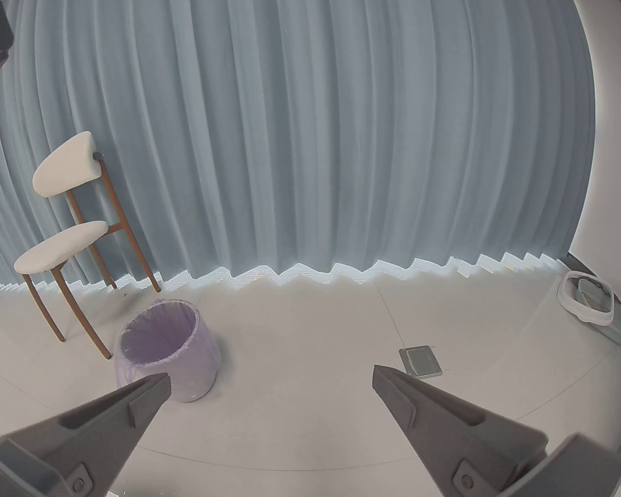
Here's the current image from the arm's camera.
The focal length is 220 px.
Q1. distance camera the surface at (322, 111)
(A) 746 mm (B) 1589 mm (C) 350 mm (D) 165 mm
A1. (A) 746 mm

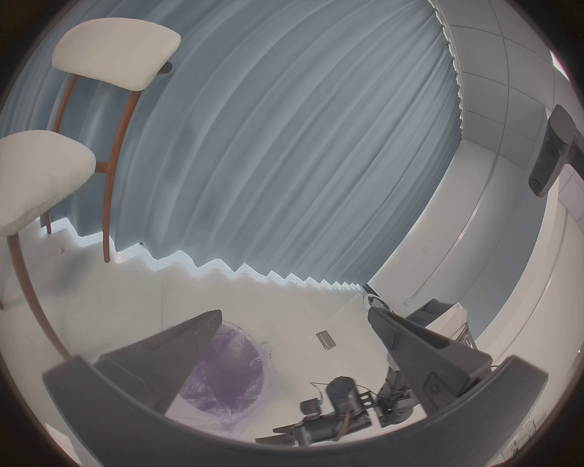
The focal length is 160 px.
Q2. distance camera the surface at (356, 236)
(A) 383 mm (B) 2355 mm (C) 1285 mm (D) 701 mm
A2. (C) 1285 mm

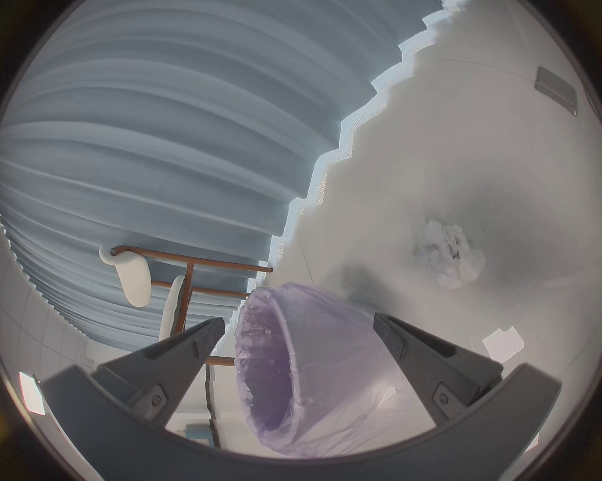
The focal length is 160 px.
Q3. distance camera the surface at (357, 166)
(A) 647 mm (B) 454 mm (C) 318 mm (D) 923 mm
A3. (B) 454 mm

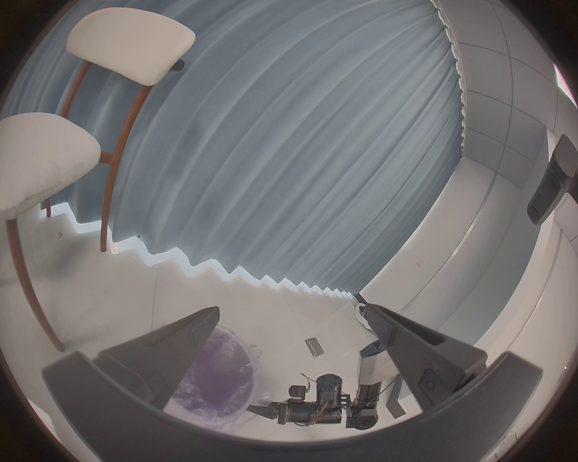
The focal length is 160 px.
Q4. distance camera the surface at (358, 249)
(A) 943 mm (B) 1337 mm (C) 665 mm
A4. (B) 1337 mm

